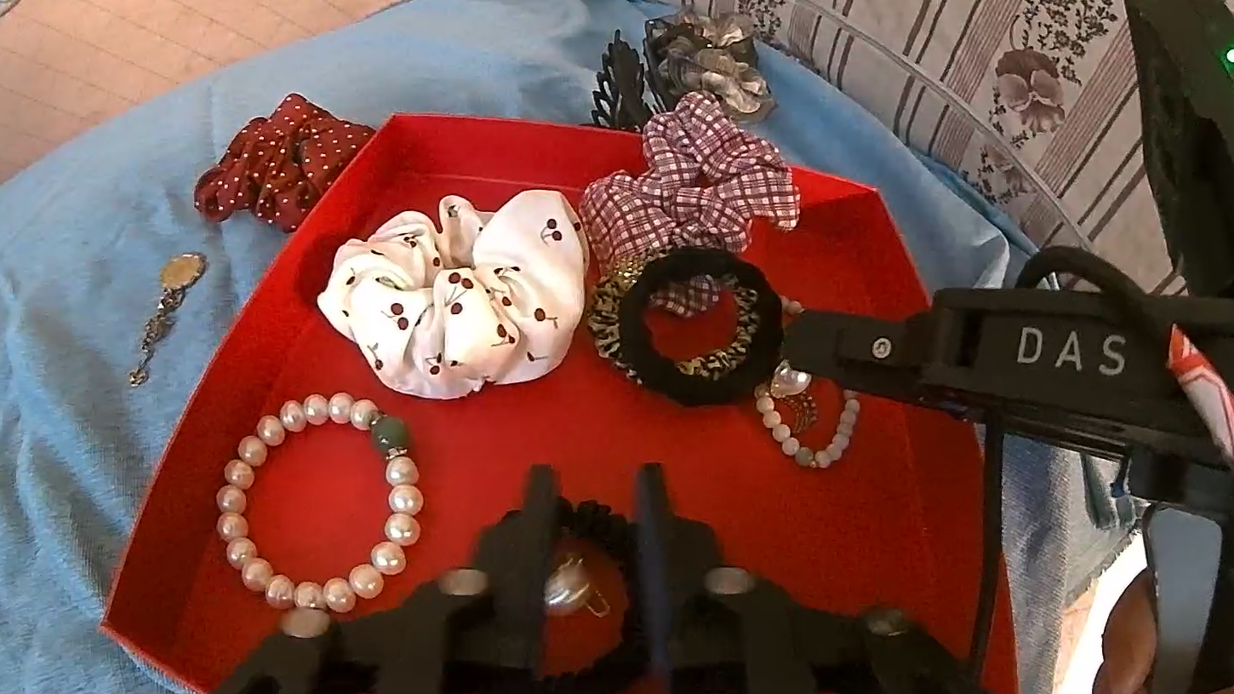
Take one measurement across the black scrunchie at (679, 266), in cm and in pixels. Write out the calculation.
Physical size ≈ 5.4 cm
Opposite edges: (701, 248), (701, 405)
Apparent size = 405 - 248 = 157 px
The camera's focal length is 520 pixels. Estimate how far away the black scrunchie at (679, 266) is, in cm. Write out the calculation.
Depth = focal length × physical size / apparent size = 520 × 5.4 / 157 = 17.9 cm
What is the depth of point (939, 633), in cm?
11.9
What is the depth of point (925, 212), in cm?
25.0
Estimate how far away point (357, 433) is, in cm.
15.0
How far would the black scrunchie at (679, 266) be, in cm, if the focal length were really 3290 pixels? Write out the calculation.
Depth = focal length × physical size / apparent size = 3290 × 5.4 / 157 = 113.2 cm
